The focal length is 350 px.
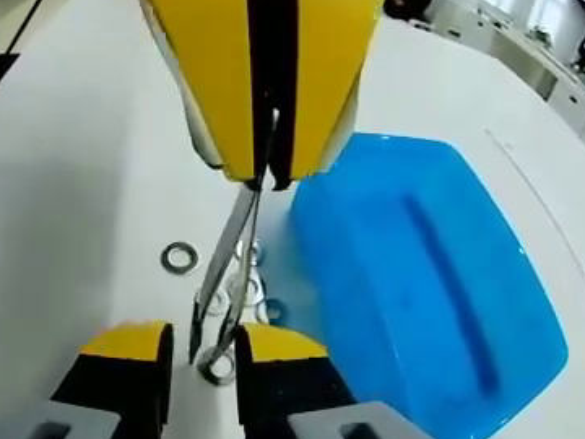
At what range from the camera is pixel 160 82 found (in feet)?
0.872

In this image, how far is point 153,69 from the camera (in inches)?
10.95

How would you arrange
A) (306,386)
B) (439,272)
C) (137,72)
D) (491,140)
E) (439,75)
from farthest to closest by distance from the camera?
1. (439,75)
2. (491,140)
3. (137,72)
4. (439,272)
5. (306,386)

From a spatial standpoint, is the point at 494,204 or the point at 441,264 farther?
the point at 441,264

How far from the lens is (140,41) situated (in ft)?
1.024

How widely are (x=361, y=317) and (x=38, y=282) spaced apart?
0.481 feet

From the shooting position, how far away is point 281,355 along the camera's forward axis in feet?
0.299

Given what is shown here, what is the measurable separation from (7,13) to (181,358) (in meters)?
3.439

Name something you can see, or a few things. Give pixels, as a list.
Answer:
- tweezers (221, 260)

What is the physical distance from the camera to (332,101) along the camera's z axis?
2.18 inches

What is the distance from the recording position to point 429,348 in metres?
0.174

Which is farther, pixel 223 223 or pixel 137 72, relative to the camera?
pixel 137 72

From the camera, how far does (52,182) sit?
167 mm

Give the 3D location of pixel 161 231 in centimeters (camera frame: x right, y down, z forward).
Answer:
(-6.9, 0.8, 17.4)

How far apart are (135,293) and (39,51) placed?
0.987ft

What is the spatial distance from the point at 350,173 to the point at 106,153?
0.511ft

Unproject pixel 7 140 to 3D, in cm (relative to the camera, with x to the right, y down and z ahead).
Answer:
(-19.5, -5.0, 17.3)

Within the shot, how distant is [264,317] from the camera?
0.161 meters
